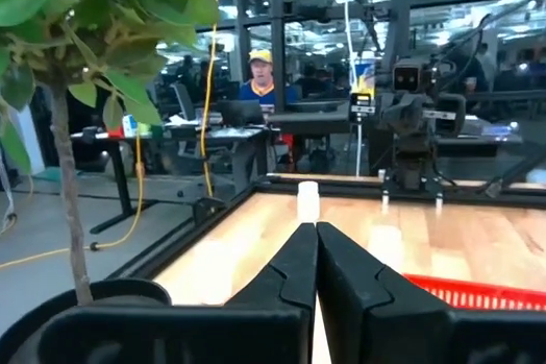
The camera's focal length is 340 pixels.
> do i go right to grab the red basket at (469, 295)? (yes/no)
yes
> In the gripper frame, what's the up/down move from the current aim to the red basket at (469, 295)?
Roughly 16.9 centimetres down.
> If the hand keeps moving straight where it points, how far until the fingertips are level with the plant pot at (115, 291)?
15.0 centimetres along the approach axis.
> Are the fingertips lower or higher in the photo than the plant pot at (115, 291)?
In the photo, the fingertips appear higher than the plant pot at (115, 291).
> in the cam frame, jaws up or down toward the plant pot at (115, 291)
The answer is down.
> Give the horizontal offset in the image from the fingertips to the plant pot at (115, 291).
About 15.5 centimetres to the left.
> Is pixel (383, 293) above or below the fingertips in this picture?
Pixel (383, 293) appears below the fingertips in the picture.
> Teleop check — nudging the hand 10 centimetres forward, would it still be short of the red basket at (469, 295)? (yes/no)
yes
